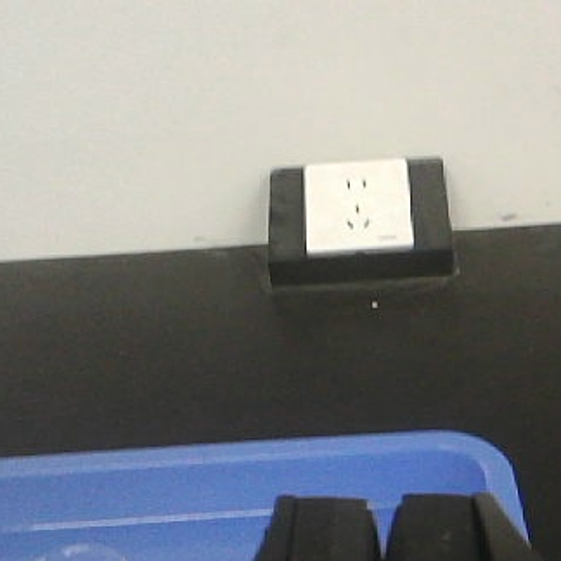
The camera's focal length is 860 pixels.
Could you tell me the width of the wall socket @ <357, 199> in metres?
Answer: 0.086 metres
camera to the wall socket @ <357, 199> distance pls
Answer in metres.
Answer: 0.708 metres
